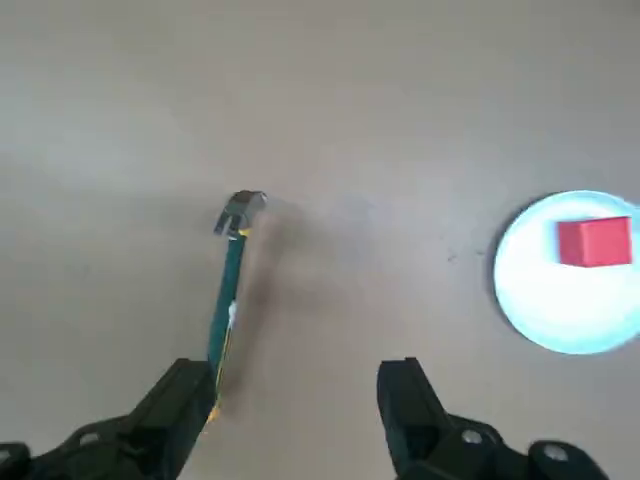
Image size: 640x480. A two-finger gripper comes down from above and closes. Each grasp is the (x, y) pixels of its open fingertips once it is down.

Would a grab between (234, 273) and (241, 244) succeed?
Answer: No

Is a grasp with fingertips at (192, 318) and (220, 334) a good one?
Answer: No

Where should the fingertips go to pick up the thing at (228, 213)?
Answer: [[220, 254], [254, 263]]

